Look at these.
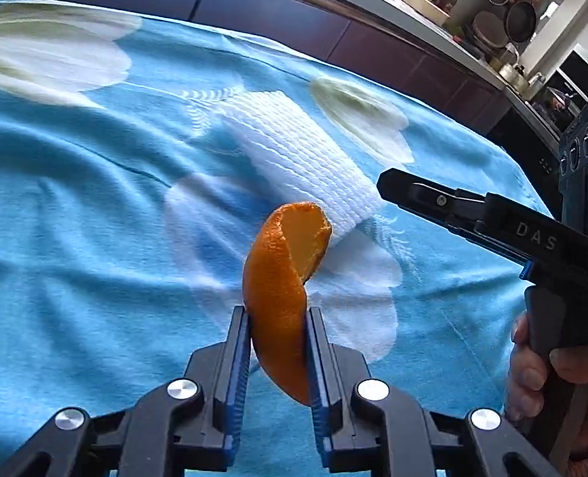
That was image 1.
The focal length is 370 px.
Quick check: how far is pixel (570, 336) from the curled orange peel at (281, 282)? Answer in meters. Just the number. 0.172
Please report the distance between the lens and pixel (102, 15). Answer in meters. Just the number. 0.235
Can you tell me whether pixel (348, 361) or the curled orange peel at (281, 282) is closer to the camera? pixel (348, 361)
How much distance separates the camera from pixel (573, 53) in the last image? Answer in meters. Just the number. 1.348
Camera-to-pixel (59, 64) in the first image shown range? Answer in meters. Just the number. 0.191
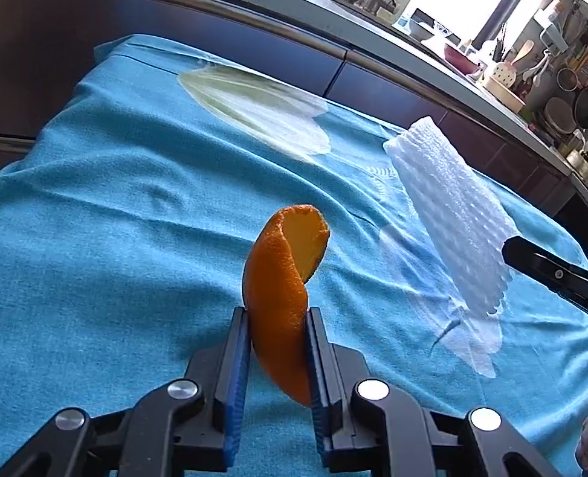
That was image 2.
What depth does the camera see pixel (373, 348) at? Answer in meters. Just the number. 0.206
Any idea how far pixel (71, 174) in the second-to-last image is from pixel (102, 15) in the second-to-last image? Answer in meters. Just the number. 0.181
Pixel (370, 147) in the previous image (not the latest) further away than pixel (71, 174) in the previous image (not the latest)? Yes.
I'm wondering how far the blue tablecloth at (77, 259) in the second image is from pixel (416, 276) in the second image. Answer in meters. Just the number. 0.233
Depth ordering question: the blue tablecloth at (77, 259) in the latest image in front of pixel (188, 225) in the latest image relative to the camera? Yes.
